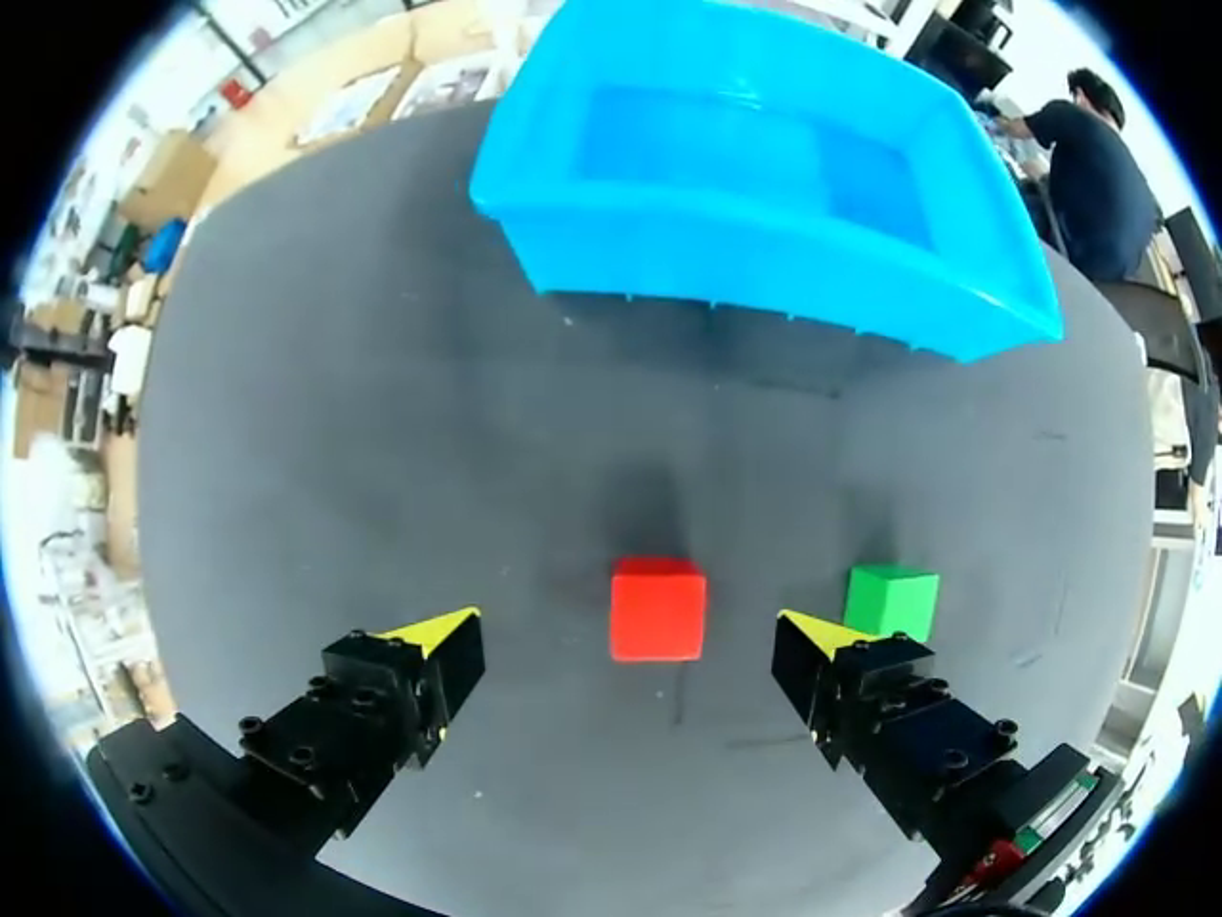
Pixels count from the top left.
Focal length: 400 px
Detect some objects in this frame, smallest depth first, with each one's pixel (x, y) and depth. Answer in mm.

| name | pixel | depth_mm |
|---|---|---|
| red cube | [657, 606] | 122 |
| green cube | [883, 600] | 126 |

